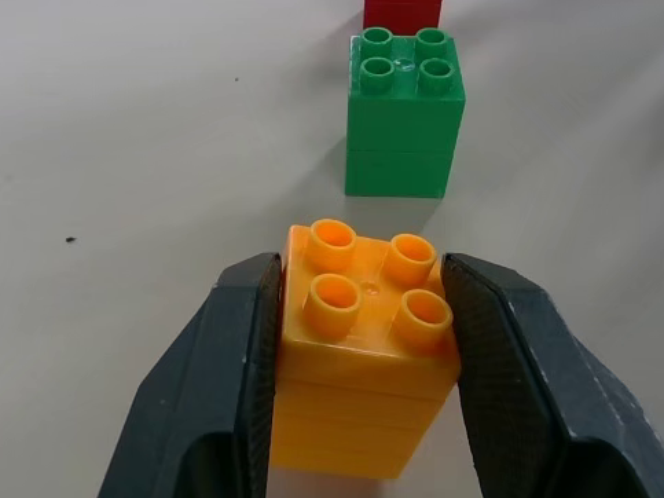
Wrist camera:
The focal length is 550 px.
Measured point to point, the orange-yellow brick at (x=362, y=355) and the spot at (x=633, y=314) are 8.5 cm apart.
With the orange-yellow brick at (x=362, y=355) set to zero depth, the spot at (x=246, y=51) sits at 13.5 cm.
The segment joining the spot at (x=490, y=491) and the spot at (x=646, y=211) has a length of 11.6 cm.
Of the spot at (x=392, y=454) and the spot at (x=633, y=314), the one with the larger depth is the spot at (x=633, y=314).
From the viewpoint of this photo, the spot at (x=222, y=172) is 17.8 cm away.
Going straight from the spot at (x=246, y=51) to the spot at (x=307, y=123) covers 5.6 cm.
